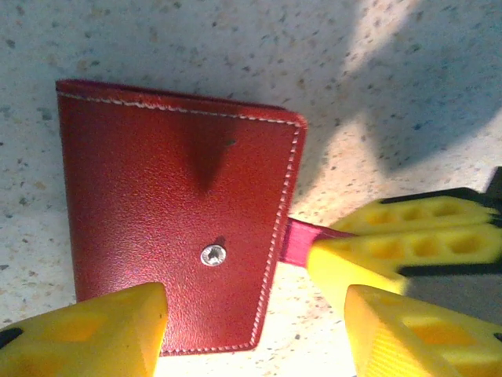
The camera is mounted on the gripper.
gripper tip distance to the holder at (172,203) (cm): 4
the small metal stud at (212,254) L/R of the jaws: left
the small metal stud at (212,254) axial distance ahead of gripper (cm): 2
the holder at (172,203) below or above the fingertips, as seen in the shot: above
